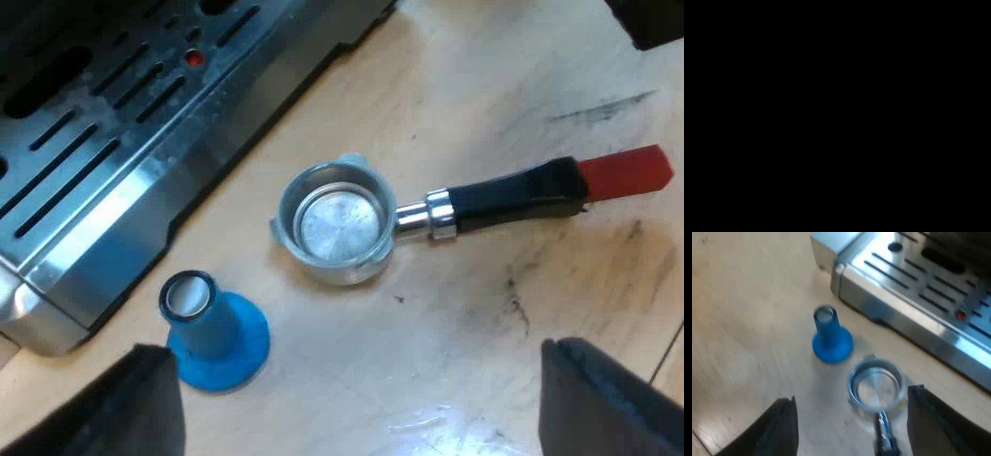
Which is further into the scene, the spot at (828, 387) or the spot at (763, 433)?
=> The spot at (828, 387)
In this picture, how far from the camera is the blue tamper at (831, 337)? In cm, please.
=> Around 31.6 cm
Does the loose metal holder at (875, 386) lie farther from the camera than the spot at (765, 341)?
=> No
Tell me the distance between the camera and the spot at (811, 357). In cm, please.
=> Around 35.5 cm
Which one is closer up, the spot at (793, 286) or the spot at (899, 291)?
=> The spot at (899, 291)
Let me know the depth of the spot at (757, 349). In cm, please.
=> Around 36.7 cm
